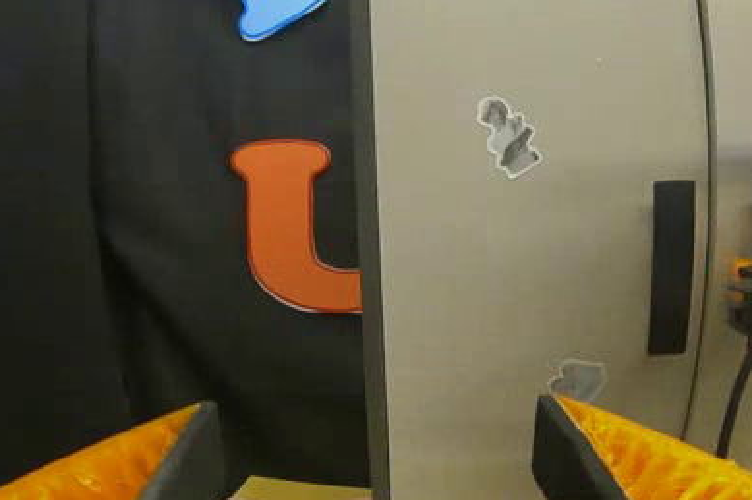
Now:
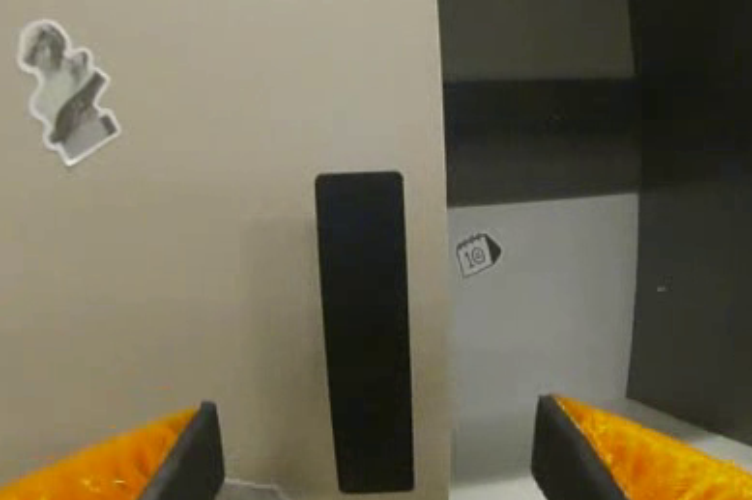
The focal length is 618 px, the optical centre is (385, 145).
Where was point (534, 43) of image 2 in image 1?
hidden
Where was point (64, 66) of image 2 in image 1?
[507, 123]
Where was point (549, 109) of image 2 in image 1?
out of view
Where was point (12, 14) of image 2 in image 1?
[472, 92]
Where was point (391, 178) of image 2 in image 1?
[690, 184]
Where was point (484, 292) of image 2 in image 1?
hidden
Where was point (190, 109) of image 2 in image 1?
[582, 147]
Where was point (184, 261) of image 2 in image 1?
[575, 229]
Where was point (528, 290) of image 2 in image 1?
hidden
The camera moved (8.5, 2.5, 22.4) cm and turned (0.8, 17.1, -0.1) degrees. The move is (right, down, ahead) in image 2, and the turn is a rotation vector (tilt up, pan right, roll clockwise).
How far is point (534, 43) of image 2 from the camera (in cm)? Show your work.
Match in image 1: hidden, so can't triangulate
Depth by eye ≈ 53.2 cm
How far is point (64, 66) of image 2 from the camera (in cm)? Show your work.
Match in image 1: (507, 123)
Lens distortion: too large to triangulate
Depth by eye ≈ 22.4 cm
